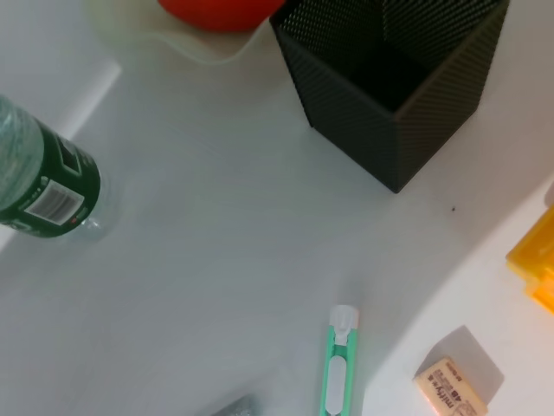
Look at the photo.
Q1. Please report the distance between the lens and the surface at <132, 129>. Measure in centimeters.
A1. It's roughly 34.9 centimeters from the lens.

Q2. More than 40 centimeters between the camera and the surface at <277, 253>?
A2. Nope

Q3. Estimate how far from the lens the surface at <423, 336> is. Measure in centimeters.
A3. It's roughly 27.7 centimeters from the lens.

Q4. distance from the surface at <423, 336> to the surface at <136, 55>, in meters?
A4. 0.262 meters or so.

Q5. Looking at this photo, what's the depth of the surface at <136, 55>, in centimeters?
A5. About 36.5 centimeters from the camera.

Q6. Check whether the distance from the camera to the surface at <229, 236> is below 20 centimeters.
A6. Nope

